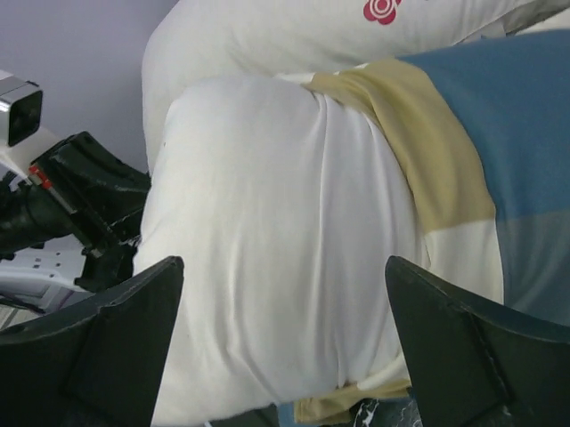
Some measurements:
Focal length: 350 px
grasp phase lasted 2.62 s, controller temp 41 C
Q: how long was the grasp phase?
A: 2.62 s
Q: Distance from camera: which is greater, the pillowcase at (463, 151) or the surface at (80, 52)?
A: the surface at (80, 52)
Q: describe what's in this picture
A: A gripper's view of soft white bedding that looks like pillows, with a white, tan and blue cloth on the right and some black and white machinery at the left.
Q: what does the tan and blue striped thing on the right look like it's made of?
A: Soft woven fabric
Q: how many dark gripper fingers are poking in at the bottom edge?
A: There are two.
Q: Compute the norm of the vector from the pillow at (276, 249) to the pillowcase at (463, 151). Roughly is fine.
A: 5 inches
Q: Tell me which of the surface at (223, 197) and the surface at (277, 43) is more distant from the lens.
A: the surface at (277, 43)
